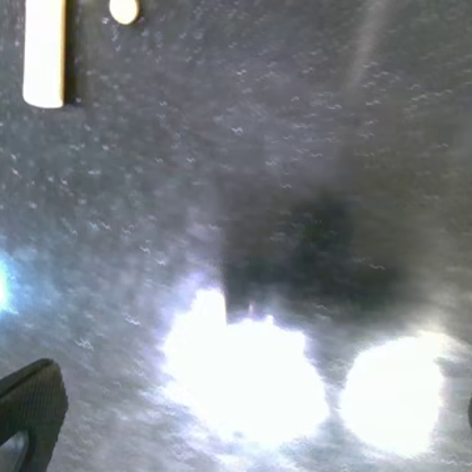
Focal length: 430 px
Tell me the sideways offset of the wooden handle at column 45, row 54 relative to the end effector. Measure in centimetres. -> 10.1 cm to the left
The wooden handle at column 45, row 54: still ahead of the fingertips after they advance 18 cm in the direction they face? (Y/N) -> N
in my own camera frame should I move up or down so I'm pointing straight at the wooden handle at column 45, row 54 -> up
